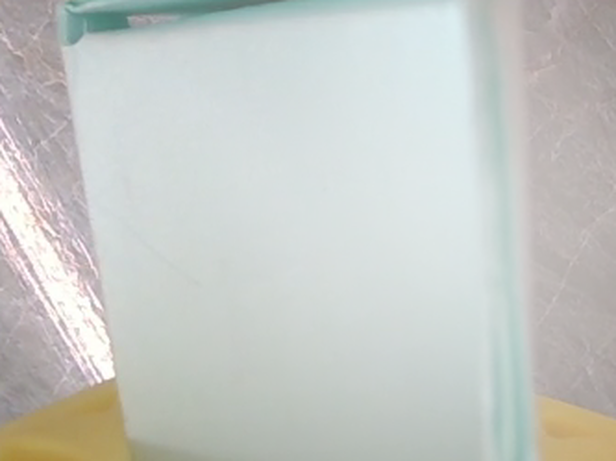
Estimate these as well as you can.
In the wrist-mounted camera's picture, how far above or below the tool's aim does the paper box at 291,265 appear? Up 35 millimetres.
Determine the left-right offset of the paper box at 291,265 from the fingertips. Left 6 millimetres.
